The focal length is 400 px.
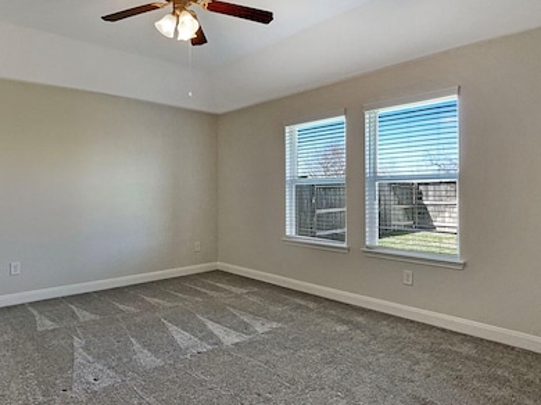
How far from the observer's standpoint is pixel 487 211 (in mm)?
3357

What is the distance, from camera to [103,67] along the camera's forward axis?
430 cm

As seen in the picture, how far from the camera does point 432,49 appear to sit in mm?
3487

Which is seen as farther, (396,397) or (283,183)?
(283,183)

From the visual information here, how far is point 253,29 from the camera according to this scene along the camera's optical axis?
12.3 feet

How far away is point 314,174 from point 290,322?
1807 mm

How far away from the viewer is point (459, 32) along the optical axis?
3214mm

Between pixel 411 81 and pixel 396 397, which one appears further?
pixel 411 81

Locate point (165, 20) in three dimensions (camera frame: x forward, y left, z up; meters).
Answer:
(2.55, 0.71, 1.24)

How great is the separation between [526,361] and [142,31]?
4.18m

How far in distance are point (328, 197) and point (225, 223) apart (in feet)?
6.10

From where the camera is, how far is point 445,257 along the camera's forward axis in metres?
3.66

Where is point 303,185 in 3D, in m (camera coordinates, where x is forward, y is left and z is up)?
(5.00, -0.39, 0.24)

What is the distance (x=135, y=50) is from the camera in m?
4.30

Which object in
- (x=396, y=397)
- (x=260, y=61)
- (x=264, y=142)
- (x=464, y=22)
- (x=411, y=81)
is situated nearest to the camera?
(x=396, y=397)

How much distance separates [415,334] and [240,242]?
2793 millimetres

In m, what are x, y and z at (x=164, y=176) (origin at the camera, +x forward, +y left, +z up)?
(5.38, 1.47, 0.37)

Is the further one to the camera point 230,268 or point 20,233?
point 230,268

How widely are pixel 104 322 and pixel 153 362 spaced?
1.04 m

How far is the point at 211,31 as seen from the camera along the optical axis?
377 cm

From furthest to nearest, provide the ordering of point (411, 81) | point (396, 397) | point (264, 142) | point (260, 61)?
1. point (264, 142)
2. point (260, 61)
3. point (411, 81)
4. point (396, 397)

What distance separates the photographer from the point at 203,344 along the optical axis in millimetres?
3239

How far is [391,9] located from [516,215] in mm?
1879
